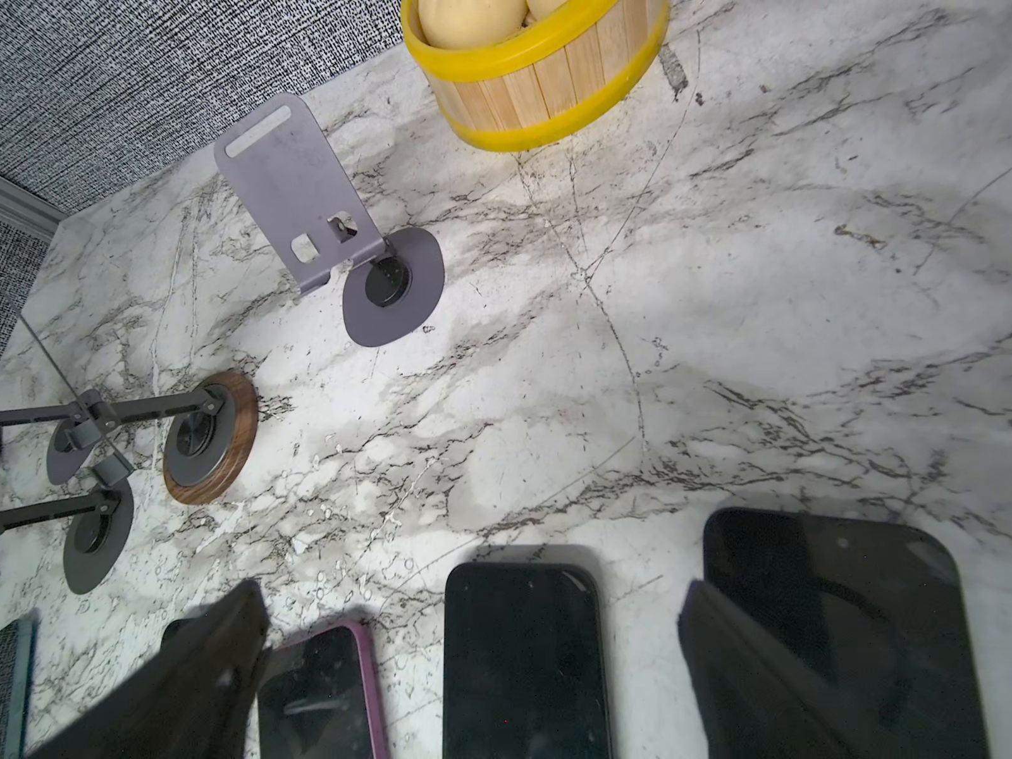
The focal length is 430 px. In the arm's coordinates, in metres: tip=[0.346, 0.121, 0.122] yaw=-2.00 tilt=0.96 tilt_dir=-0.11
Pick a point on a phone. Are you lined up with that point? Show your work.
Phone: at (524, 691)
Spot straight below the gripper: (579, 596)
Offset right in the picture ~ -0.026 m
Offset up in the picture ~ -0.034 m
Picture right, in the arm's axes = (cos(yaw), sin(yaw)) = (cos(-2.00), sin(-2.00)) = (-0.416, -0.909)
Picture up, in the arm's axes = (-sin(yaw), cos(yaw)) = (0.909, -0.416)
Move = offset right * picture right + offset up * picture up = -0.026 * (-0.416, -0.909) + (-0.034) * (0.909, -0.416) = (-0.020, 0.038) m
Goal = tip + move = (0.346, 0.121) + (-0.020, 0.038) = (0.326, 0.159) m
Length of the move = sqrt((-0.020)**2 + 0.038**2) = 0.043 m
Lined up (within 0.02 m)? 0.043 >= 0.02, so no
